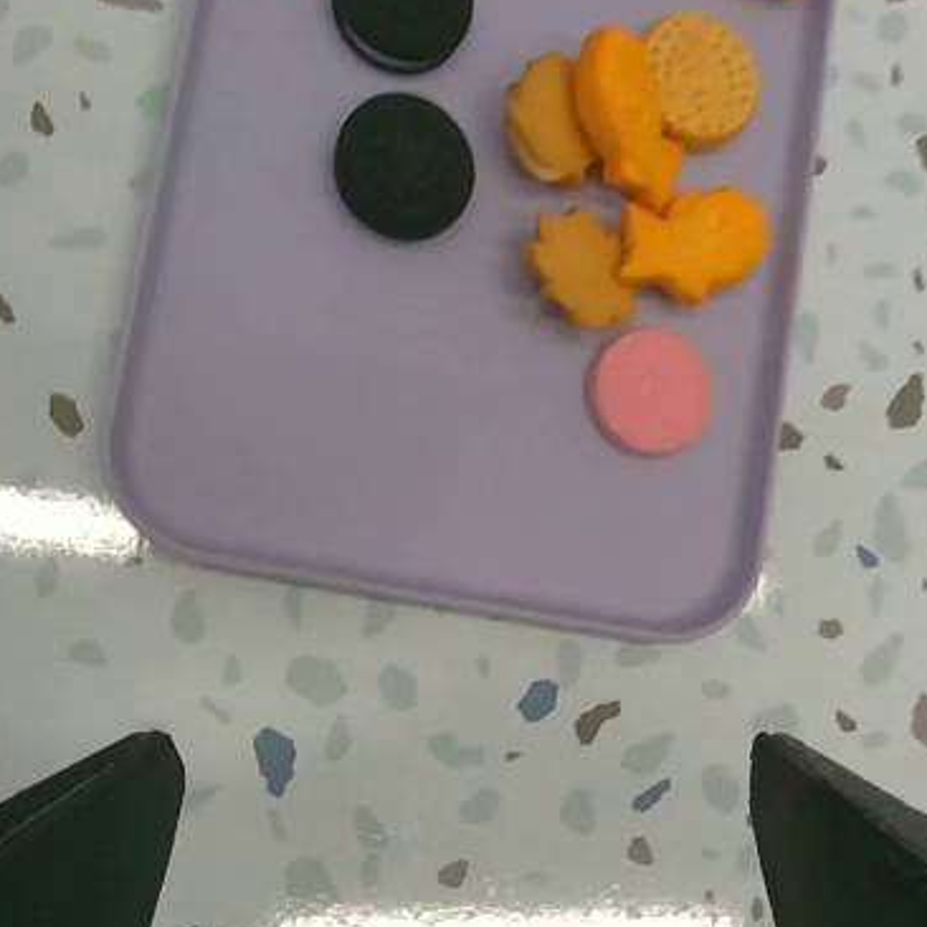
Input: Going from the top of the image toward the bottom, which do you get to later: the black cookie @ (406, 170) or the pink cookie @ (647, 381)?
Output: the pink cookie
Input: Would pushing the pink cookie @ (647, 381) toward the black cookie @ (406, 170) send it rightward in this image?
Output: no
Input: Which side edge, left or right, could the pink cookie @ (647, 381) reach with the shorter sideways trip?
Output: right
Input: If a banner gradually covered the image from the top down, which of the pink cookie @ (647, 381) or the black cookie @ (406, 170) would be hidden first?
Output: the black cookie
